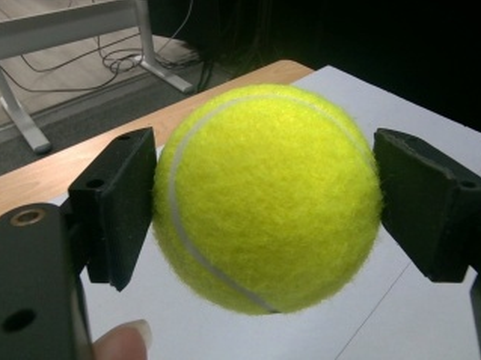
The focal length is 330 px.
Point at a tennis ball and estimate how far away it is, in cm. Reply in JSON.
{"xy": [267, 196], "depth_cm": 8.4}
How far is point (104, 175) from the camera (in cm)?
8.0
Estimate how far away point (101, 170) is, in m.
0.082
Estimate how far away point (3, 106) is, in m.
1.625
